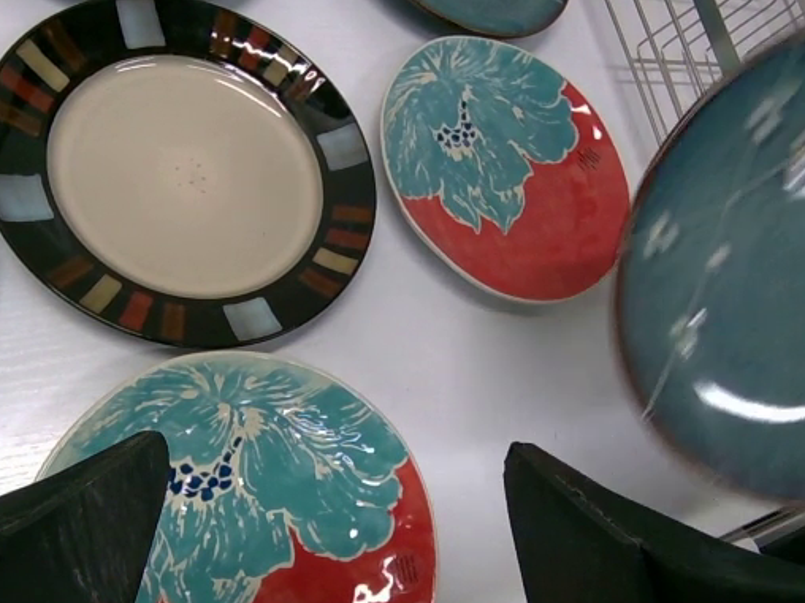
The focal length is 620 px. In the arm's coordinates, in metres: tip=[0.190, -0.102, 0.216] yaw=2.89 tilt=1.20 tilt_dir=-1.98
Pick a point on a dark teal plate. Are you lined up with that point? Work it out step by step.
Dark teal plate: pixel (740, 301)
Where the gripper would land if lowered vertically: (201, 509)
Gap right in the image: about 0.200 m
Gap up in the image: about 0.085 m
Image right, in the arm's axes = (cos(yaw), sin(yaw)) = (cos(2.89), sin(2.89)) = (-0.969, 0.249)
Image up, in the arm's axes = (-sin(yaw), cos(yaw)) = (-0.249, -0.969)
Move = gap right * image right + gap up * image up = 0.200 * (-0.969, 0.249) + 0.085 * (-0.249, -0.969) = (-0.215, -0.033) m
Target = tip + move = (0.190, -0.102) + (-0.215, -0.033) = (-0.025, -0.135) m
Length of the move = sqrt((-0.215)^2 + (-0.033)^2) = 0.218 m
Lined up (within 0.02 m)? 0.218 >= 0.02, so no
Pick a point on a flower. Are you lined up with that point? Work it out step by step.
Flower: pixel (479, 111)
Where the gripper would land if lowered vertically: (201, 509)
Gap right in the image: about 0.181 m
Gap up in the image: about 0.301 m
Image right, in the arm's axes = (cos(yaw), sin(yaw)) = (cos(2.89), sin(2.89)) = (-0.969, 0.249)
Image up, in the arm's axes = (-sin(yaw), cos(yaw)) = (-0.249, -0.969)
Move = gap right * image right + gap up * image up = 0.181 * (-0.969, 0.249) + 0.301 * (-0.249, -0.969) = (-0.250, -0.247) m
Target = tip + move = (0.190, -0.102) + (-0.250, -0.247) = (-0.060, -0.349) m
Length of the move = sqrt((-0.250)^2 + (-0.247)^2) = 0.351 m
Lined up (within 0.02 m)? 0.351 >= 0.02, so no
